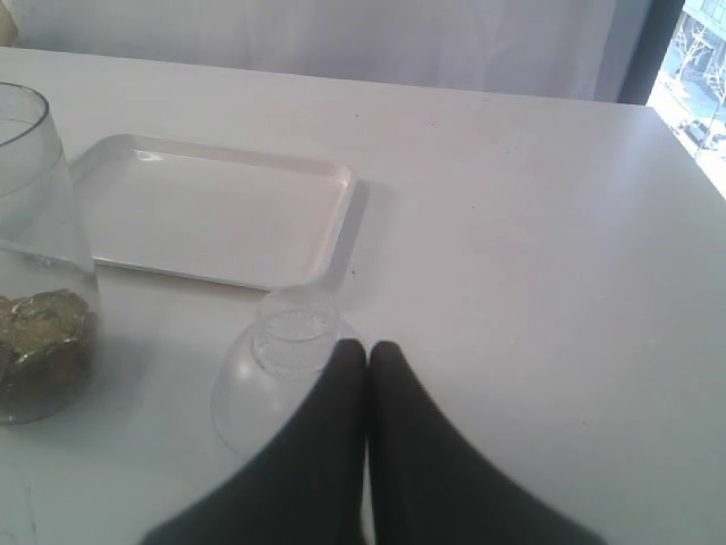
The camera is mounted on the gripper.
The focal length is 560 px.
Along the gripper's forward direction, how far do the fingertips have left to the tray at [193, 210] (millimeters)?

344

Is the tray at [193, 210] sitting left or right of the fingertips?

left

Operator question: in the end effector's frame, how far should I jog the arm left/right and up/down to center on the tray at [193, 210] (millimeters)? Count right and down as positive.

[-136, 57]

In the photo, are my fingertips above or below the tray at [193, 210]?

below

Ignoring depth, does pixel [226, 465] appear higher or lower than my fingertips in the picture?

lower

